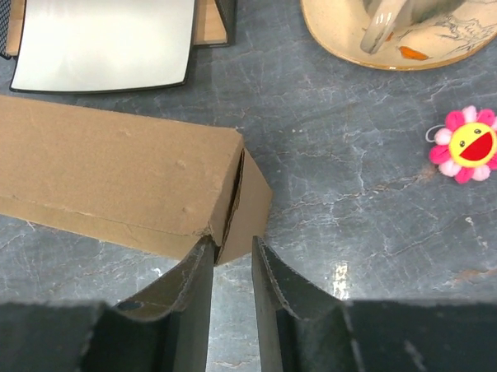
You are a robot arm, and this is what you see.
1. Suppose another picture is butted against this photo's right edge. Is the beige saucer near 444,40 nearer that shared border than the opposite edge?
Yes
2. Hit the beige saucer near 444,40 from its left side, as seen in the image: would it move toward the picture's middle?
No
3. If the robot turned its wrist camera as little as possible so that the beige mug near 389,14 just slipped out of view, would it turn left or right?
Left
